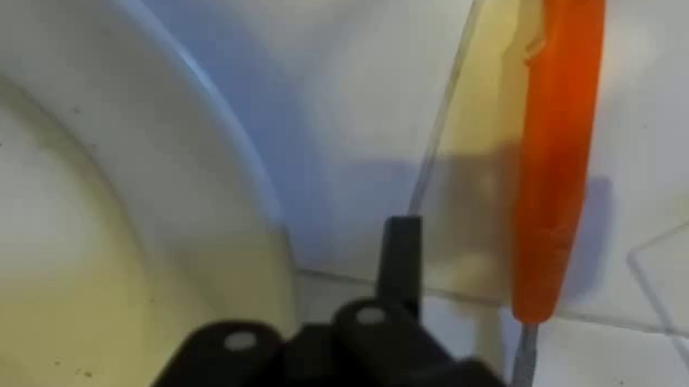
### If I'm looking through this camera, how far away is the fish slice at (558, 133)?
17.8 centimeters

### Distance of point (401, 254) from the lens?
14.4 centimeters

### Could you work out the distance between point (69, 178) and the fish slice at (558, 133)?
10.9 centimeters

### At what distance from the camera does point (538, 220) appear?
18.9 centimeters

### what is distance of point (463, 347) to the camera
22.2 centimeters

